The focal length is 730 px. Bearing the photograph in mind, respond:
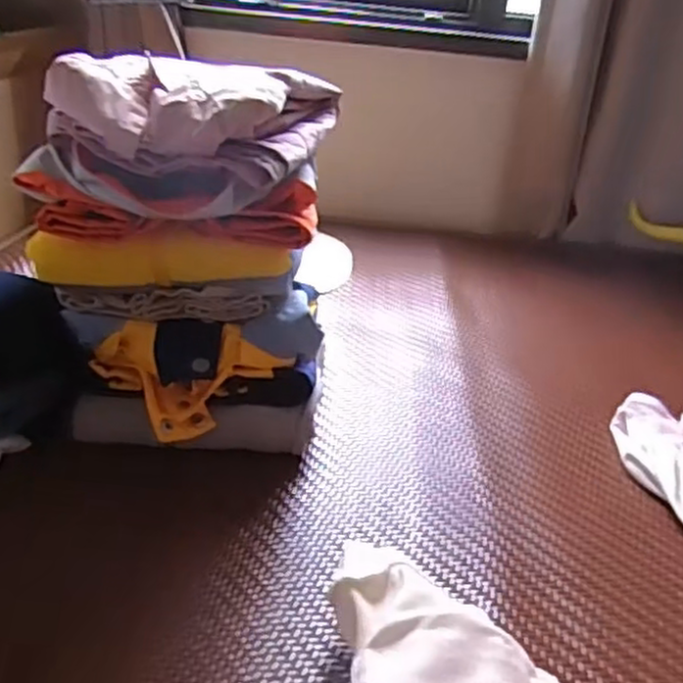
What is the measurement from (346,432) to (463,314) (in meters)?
0.35

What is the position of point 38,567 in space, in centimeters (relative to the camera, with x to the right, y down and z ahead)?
(-25.0, 18.7, 58.8)

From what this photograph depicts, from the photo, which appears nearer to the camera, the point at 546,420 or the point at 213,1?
the point at 546,420

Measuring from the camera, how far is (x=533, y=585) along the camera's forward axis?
573 mm

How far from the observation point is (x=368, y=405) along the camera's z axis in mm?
806

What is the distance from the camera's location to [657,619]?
55.2 centimetres

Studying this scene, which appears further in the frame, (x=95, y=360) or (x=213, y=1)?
(x=213, y=1)

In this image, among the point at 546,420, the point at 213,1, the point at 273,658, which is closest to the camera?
the point at 273,658

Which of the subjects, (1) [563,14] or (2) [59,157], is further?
(1) [563,14]

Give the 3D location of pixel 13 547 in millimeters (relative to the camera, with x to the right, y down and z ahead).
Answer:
(-263, 165, 571)

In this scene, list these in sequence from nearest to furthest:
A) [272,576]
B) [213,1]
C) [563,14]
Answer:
[272,576] < [563,14] < [213,1]

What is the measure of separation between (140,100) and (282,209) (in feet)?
0.45

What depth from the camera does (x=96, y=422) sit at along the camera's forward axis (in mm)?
675

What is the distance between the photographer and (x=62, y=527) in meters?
0.62

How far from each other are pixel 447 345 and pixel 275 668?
1.793 feet

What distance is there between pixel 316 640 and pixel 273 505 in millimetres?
148

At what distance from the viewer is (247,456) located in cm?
76.7

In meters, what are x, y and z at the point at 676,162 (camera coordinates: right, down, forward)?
(0.583, -0.311, 1.306)

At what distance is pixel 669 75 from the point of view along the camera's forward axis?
125.1cm

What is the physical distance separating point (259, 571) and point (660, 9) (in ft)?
3.67

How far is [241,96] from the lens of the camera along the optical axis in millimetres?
530

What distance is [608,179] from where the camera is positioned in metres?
1.34

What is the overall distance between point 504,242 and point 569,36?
369 mm
